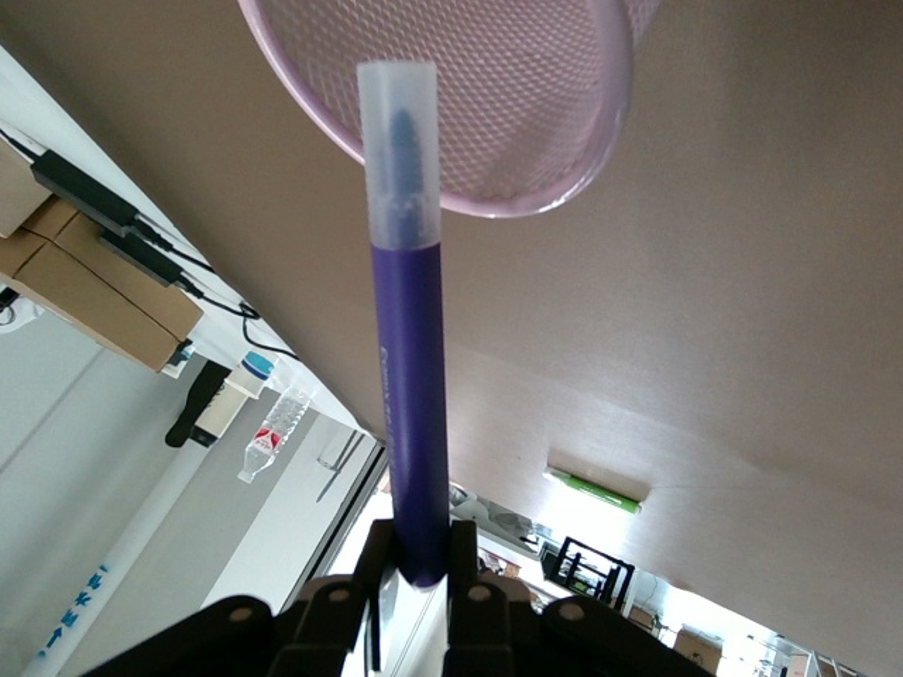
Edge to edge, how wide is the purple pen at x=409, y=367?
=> Maybe 0.6 inches.
